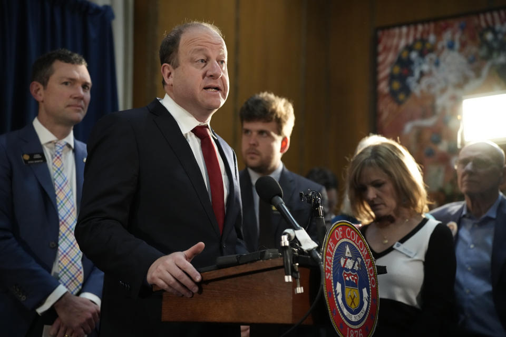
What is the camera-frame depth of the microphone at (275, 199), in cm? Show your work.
Edges: (260, 177), (308, 251)
Real span across the view ≈ 23.0 cm
Span in the image = sqrt((308 - 260)^2 + (251 - 177)^2) = 88 px
Focal length ≈ 580 px
Depth = focal length * real span / span in the image = 580 * 23.0 / 88 = 151.6 cm
